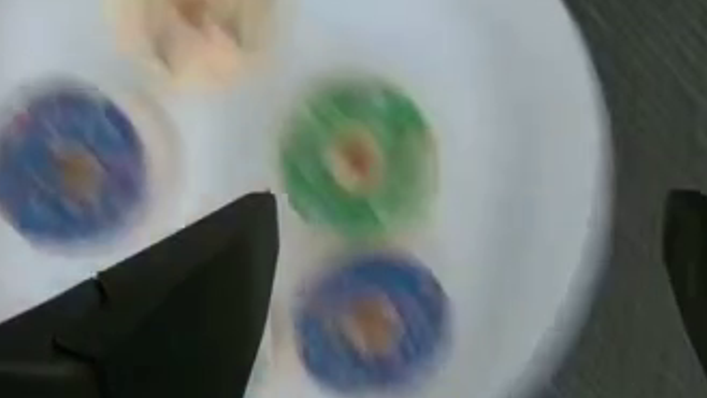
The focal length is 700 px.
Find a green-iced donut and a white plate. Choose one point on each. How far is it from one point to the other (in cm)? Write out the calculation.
Green-iced donut: pixel (357, 153), depth: about 19.3 cm
White plate: pixel (420, 1), depth: about 21.2 cm
Difference across the image: about 4.8 cm
Depth difference = 21.2 - 19.3 = 1.9 cm
Total distance = sqrt(difference across the image^2 + depth difference^2) = sqrt(4.8^2 + 1.9^2) = 5.2 cm
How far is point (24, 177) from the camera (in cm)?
18.6
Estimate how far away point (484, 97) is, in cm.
21.5
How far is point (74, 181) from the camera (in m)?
0.187
